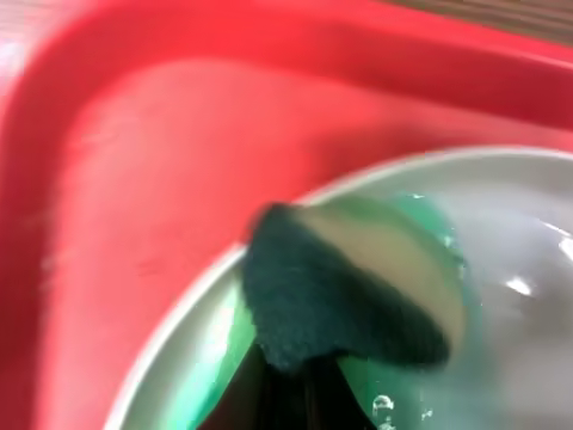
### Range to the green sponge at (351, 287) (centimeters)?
9.3cm

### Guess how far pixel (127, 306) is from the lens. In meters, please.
0.102m

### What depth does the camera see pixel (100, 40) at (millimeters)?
85mm

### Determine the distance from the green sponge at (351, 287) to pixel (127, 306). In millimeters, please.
58mm

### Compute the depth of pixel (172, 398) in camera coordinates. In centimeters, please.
10.2cm

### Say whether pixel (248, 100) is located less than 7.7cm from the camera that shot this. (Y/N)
N

